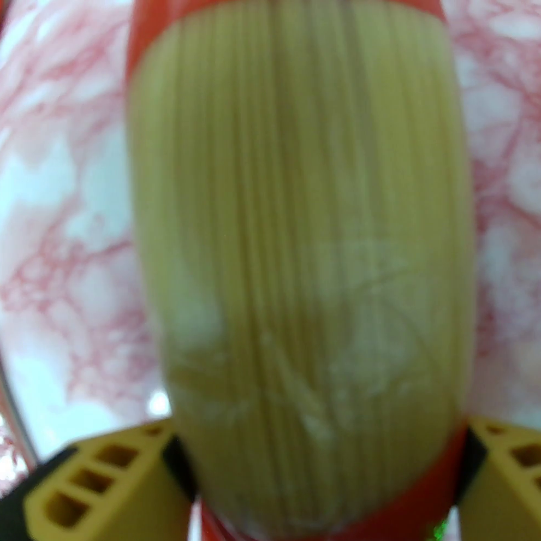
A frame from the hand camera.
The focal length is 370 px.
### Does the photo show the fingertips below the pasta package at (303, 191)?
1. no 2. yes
2

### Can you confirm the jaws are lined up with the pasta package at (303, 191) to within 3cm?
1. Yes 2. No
2

